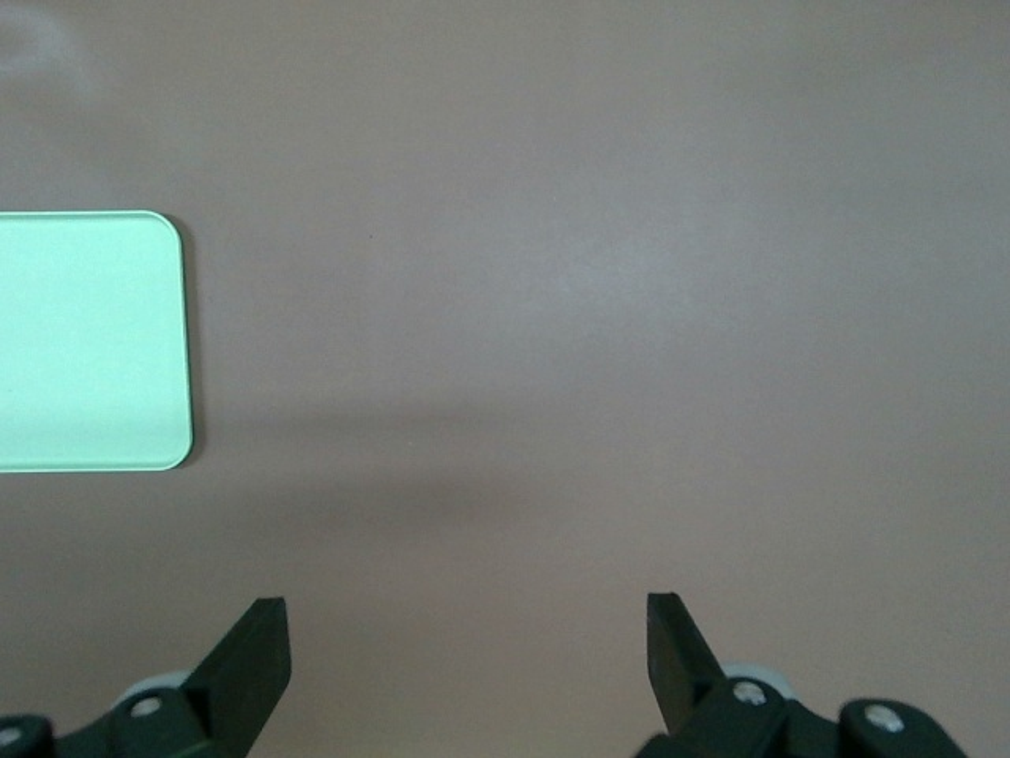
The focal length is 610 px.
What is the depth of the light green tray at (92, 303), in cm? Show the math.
Physical size ≈ 26.7 cm
Edges: (96, 212), (96, 469)
Size in the image = 469 − 212 = 257 px
Distance from the camera = focal length × physical size / size in the image = 610 × 26.7 / 257 = 63.4 cm
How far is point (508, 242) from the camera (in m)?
0.620
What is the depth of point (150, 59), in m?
0.604
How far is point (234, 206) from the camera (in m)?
0.618
